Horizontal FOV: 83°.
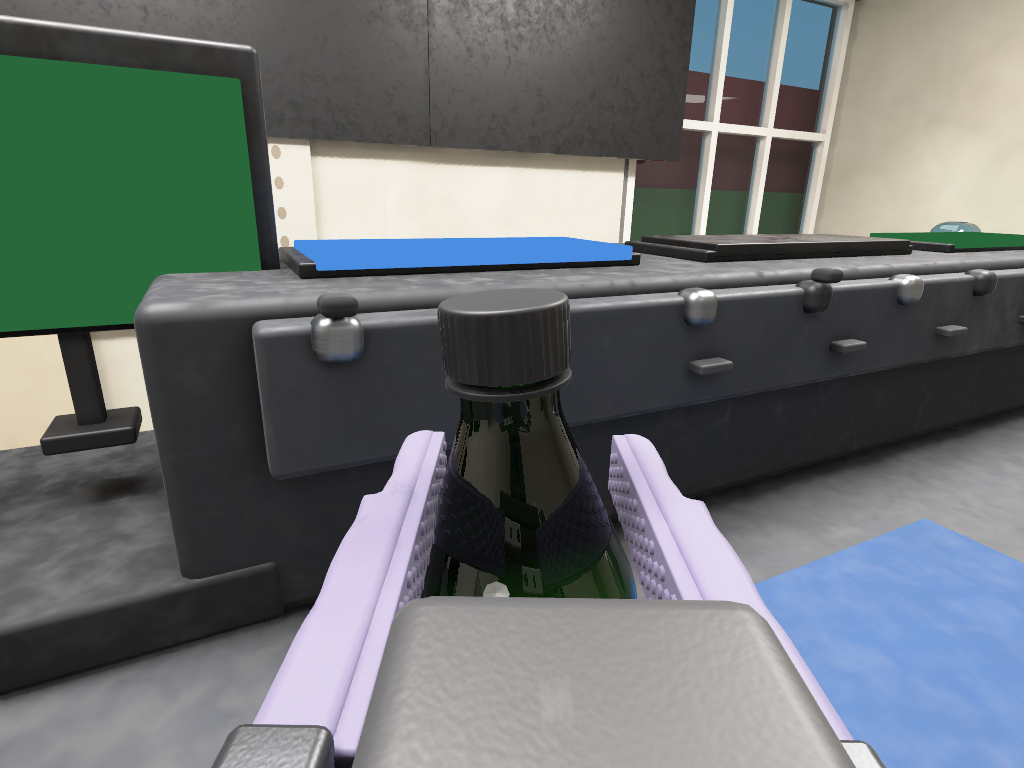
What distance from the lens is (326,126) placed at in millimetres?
2558

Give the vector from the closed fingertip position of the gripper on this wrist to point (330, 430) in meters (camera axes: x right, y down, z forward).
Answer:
(-0.191, 0.026, 0.424)

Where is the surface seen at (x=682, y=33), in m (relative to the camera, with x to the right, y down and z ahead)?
(0.957, -1.967, 3.220)

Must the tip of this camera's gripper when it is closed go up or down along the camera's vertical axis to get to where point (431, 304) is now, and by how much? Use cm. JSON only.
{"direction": "up", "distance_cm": 11.3}

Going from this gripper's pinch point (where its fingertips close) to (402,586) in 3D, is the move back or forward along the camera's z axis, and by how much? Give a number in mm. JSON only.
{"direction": "back", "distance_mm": 68}

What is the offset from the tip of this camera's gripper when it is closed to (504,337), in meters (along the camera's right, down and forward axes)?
(-0.006, -0.031, -0.049)

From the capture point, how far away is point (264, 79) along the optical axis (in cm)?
240.3

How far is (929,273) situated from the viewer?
1084 mm

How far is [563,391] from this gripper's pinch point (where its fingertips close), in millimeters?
548

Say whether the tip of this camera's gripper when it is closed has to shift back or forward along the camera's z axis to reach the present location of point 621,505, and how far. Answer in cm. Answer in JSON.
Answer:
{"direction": "back", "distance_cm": 2.1}

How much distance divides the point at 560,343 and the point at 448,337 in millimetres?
24

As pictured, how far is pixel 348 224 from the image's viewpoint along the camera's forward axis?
2.815 meters

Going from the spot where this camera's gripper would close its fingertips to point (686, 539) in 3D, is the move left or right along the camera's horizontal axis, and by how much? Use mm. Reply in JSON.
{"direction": "right", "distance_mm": 30}

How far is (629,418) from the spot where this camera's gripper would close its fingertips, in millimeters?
697

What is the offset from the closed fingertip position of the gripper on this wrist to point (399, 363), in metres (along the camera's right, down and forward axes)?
(-0.123, -0.043, 0.437)

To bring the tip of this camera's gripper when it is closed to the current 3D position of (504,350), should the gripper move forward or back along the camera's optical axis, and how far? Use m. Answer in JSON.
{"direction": "back", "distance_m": 0.048}

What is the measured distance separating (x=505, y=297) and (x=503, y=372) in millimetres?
21

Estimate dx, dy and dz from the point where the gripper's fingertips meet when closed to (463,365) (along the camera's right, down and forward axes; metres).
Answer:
(-0.015, -0.026, -0.044)

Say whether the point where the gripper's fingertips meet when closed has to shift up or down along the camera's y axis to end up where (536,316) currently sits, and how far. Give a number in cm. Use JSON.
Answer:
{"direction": "up", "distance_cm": 3.6}

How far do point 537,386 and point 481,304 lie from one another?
22 mm
